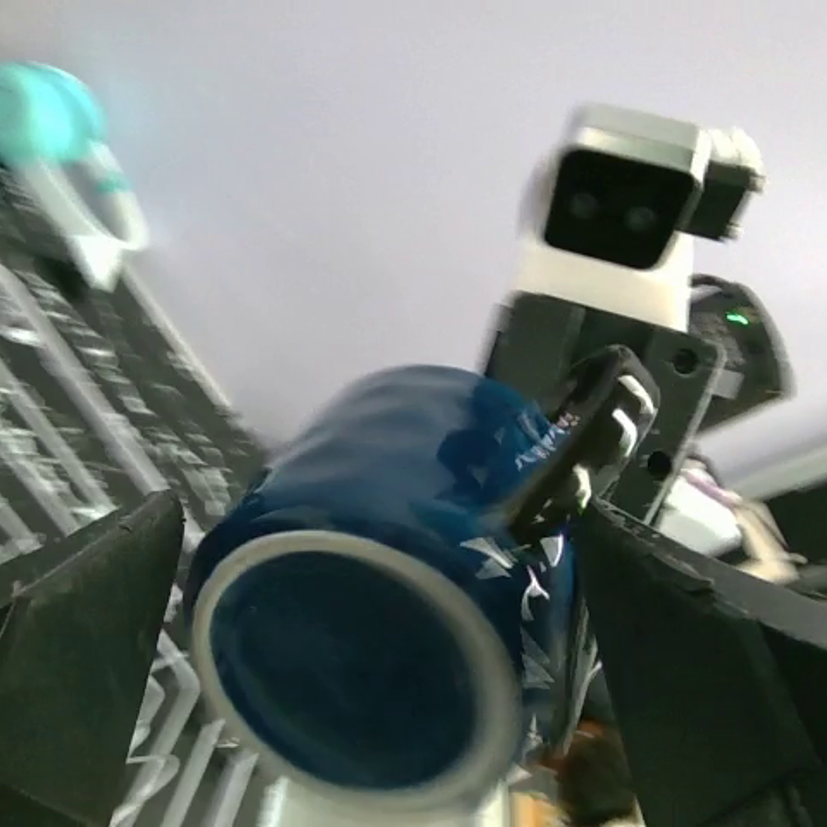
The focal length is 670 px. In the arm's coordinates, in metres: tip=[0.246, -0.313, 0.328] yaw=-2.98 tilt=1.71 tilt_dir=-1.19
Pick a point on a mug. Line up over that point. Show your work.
Mug: pixel (378, 602)
Going straight down, the gripper lands: left of the image
Offset right in the image: about 0.003 m
Offset up in the image: about -0.024 m
Image right, in the arm's axes = (cos(yaw), sin(yaw)) = (cos(-2.98), sin(-2.98)) = (-0.987, -0.161)
Image up, in the arm's axes = (-sin(yaw), cos(yaw)) = (0.161, -0.987)
Move = offset right * image right + offset up * image up = 0.003 * (-0.987, -0.161) + (-0.024) * (0.161, -0.987) = (-0.007, 0.023) m
Target = tip + move = (0.246, -0.313) + (-0.007, 0.023) = (0.239, -0.290) m
Distance to move = sqrt((-0.007)^2 + 0.023^2) = 0.024 m
Lined up already (within 0.02 m)? 0.024 >= 0.02, so no
